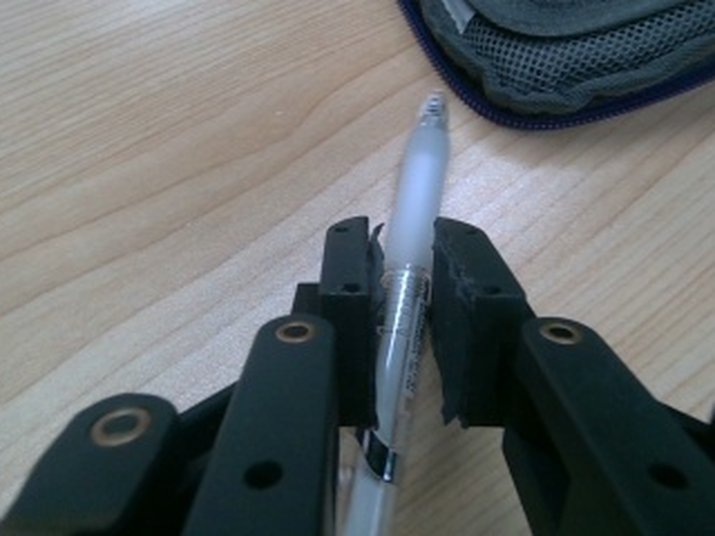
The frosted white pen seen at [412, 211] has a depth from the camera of 10.5 centimeters.
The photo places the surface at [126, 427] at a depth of 6.0 centimeters.
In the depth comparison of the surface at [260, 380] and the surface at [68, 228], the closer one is the surface at [260, 380].
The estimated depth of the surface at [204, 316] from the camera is 11.2 centimeters.
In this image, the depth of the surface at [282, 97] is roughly 13.6 centimeters.
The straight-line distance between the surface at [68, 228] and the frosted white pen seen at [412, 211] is 8.4 centimeters.
